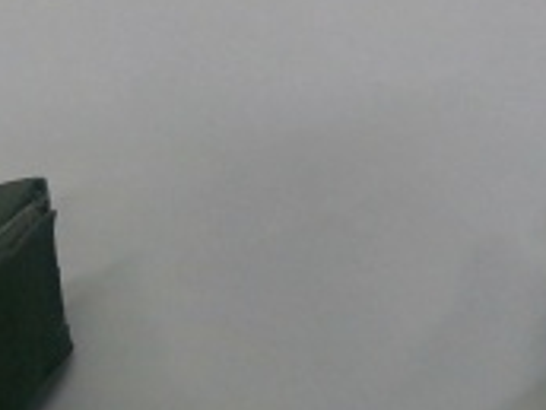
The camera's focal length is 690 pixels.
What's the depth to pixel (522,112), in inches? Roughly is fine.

5 inches

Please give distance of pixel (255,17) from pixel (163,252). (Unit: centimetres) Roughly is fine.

6 centimetres

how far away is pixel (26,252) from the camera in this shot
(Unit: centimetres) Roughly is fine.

8 centimetres

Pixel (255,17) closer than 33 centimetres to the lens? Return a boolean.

true

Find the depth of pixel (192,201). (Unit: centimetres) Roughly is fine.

12 centimetres

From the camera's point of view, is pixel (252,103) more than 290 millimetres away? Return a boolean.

false

